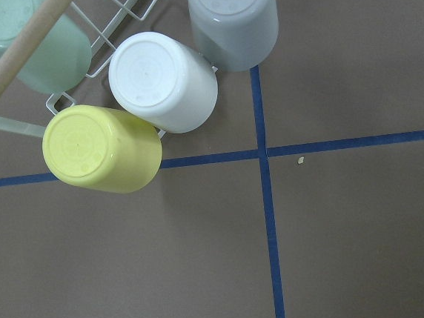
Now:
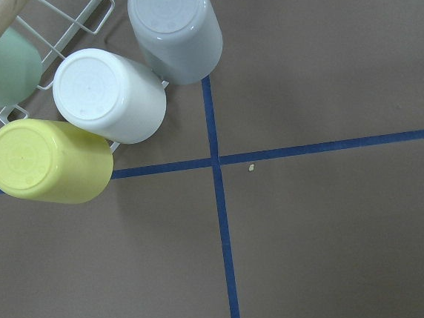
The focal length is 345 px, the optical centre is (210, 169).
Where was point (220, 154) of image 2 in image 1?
[268, 146]
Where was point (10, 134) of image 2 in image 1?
[66, 120]
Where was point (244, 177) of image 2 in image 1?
[292, 170]
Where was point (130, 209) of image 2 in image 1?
[173, 200]
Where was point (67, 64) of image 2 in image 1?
[125, 47]
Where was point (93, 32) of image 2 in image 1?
[140, 18]
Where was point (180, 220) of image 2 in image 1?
[225, 213]
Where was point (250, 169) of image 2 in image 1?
[300, 162]
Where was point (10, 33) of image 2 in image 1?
[64, 18]
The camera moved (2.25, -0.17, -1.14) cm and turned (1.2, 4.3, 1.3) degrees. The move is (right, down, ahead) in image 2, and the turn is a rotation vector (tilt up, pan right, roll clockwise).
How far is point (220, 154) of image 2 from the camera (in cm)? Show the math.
In image 1: (268, 146)
Lens distortion: small
With the camera's turn undone = (268, 146) rotated by (-1.2, -4.3, -1.3) degrees = (241, 152)
Disparity in x = 241 - 220 = 21 px
Pixels from centre = 241 - 210 = 31 px
Depth = (focal length * move right - pixels from centre * move ahead) / disparity = (345 * 2.25 - 31 * (-1.14)) / 21 = (776.25 - (-35.34)) / 21 = 811.59 / 21 = 38.6 cm
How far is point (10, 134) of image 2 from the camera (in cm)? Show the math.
In image 1: (66, 120)
Lens distortion: small
With the camera's turn undone = (66, 120) rotated by (-1.2, -4.3, -1.3) degrees = (34, 129)
Disparity in x = 34 - 10 = 24 px
Pixels from centre = 34 - 210 = -176 px
Depth = (focal length * move right - pixels from centre * move ahead) / disparity = (345 * 2.25 - (-176) * (-1.14)) / 24 = (776.25 - 200.64) / 24 = 575.61 / 24 = 24.0 cm
